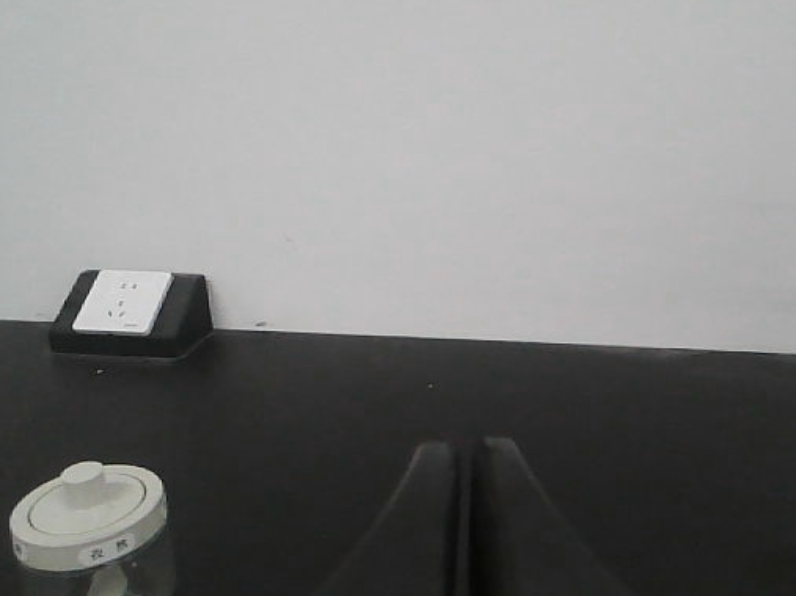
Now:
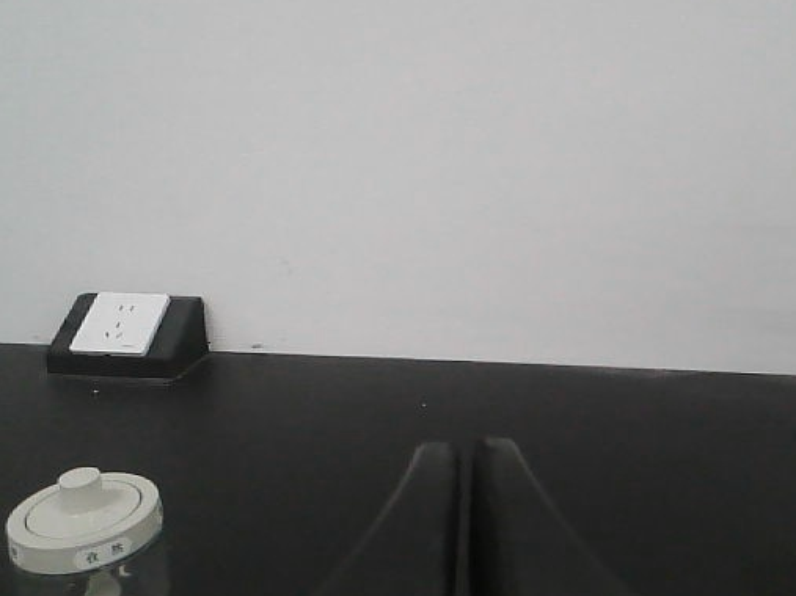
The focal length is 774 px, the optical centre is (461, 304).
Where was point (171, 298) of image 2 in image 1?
[174, 276]
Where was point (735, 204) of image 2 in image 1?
[748, 182]
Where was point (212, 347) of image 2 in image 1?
[216, 325]
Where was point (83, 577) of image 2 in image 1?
[89, 573]
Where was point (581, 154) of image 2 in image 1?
[591, 130]
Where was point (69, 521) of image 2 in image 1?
[73, 517]
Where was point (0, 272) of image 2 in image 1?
[1, 249]
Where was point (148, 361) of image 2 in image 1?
[152, 340]
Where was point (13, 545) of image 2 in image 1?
[17, 541]
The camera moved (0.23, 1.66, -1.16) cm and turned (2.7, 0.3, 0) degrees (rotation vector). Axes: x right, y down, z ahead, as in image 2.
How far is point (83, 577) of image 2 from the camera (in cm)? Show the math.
In image 1: (89, 573)
Lens distortion: small
Corrected for the turn = (89, 573) rotated by (-2.7, -0.3, 0) degrees = (77, 615)
Parallax in y = 615 - 577 = 38 px
Pixels from centre = 615 - 304 = 311 px
Depth = (focal length * move down - pixels from centre * move ahead) / parallax = (774 * 1.66 - 311 * (-1.16)) / 38 = (1284.84 - (-360.76)) / 38 = 1645.6 / 38 = 43.3 cm
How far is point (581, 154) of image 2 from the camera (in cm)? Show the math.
In image 1: (591, 130)
Lens distortion: small
Corrected for the turn = (591, 130) rotated by (-2.7, -0.3, 0) degrees = (586, 168)
Parallax in y = 168 - 154 = 14 px
Pixels from centre = 168 - 304 = -136 px
Depth = (focal length * move down - pixels from centre * move ahead) / parallax = (774 * 1.66 - (-136) * (-1.16)) / 14 = (1284.84 - 157.76) / 14 = 1127.08 / 14 = 80.5 cm
